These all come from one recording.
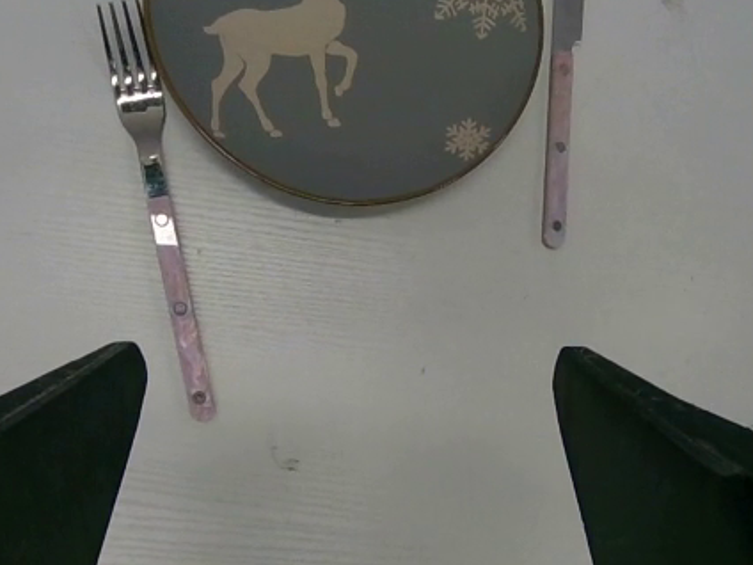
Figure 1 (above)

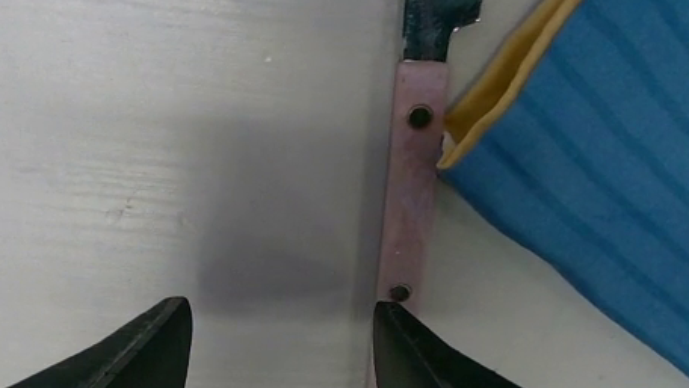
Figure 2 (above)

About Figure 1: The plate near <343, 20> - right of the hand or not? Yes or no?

no

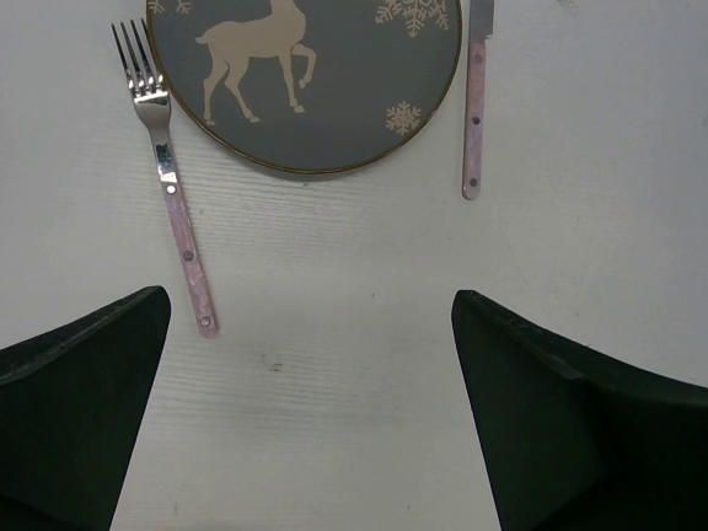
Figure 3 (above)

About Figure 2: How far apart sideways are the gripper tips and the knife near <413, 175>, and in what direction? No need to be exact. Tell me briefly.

Looks like 3 cm right.

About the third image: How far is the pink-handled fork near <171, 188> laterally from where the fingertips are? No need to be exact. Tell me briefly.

10 cm left.

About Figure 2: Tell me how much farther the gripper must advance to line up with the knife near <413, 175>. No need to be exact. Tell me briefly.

Approximately 2 cm.

